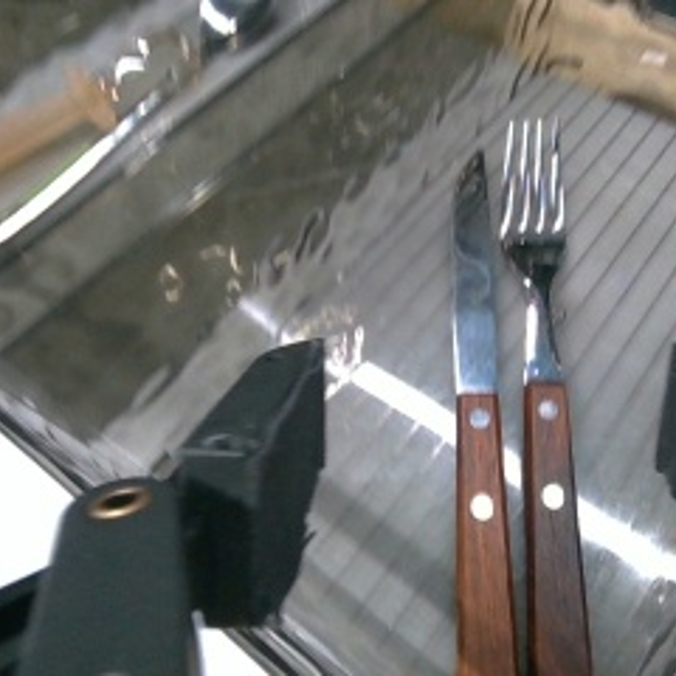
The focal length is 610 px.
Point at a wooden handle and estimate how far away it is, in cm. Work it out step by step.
Pixel: (480, 553)
Endpoints: (457, 535), (505, 535)
Span in the image = 505 - 457 = 48 px
Physical span ~ 1.3 cm
Distance from the camera = focal length * physical span / span in the image = 610 * 1.3 / 48 = 16.5 cm
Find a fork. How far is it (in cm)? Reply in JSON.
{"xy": [536, 195], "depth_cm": 24.1}
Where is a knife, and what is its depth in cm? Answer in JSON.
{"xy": [480, 505], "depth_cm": 16.9}
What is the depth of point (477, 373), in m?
0.193
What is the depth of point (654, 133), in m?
0.256
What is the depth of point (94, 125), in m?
0.262
